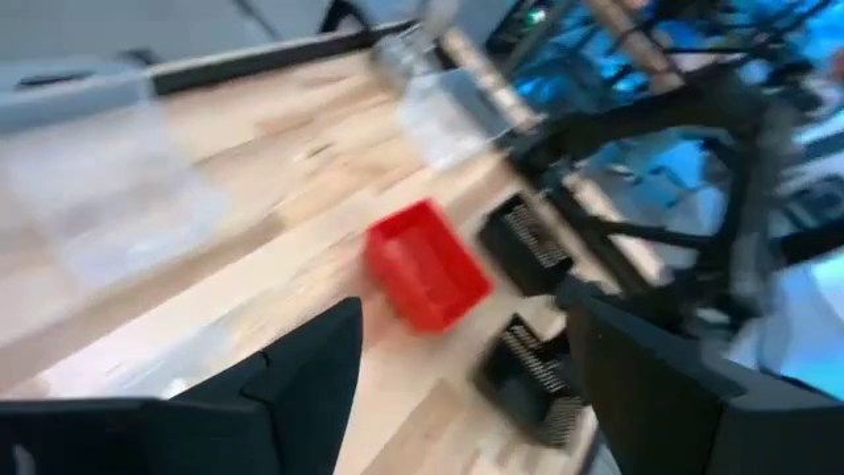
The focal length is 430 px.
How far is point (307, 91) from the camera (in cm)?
65.4
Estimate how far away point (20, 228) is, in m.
0.385
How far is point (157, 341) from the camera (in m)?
0.401
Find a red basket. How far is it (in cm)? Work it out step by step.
Location: (423, 268)
Opposite edges: (388, 217), (458, 316)
Size in pixels = sqrt((458 - 388)**2 + (316 - 217)**2) = 121 px
Physical size ~ 16.1 cm
Depth = focal length * physical size / size in pixels = 430 * 16.1 / 121 = 57.2 cm
